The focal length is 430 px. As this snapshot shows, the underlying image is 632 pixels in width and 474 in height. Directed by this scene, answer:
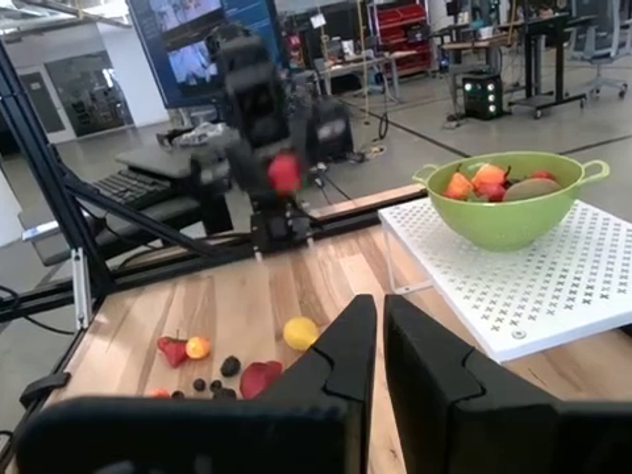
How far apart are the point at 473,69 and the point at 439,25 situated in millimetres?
857

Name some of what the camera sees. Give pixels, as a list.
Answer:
- bowl (508, 198)

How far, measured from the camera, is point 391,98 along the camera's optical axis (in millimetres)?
5492

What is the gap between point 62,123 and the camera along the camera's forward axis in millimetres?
4586

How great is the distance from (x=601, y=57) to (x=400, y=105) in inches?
84.34

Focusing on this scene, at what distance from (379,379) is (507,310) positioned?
0.205m

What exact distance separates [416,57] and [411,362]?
227.53 inches

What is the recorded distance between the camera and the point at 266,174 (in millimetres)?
457

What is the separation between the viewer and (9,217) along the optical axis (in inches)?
152.59

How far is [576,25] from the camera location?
12.570ft

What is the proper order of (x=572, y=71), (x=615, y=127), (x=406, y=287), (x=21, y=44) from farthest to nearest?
(x=572, y=71) > (x=21, y=44) > (x=615, y=127) > (x=406, y=287)

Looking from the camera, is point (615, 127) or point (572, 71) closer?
point (615, 127)

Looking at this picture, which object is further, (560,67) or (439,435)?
(560,67)

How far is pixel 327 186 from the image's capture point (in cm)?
347.6

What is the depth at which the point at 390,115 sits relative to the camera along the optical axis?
16.659 ft

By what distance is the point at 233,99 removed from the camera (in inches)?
18.37

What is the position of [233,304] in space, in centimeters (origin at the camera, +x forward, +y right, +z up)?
(72.7, -13.6, -11.3)

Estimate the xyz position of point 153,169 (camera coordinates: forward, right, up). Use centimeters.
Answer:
(120.3, -44.4, 18.6)
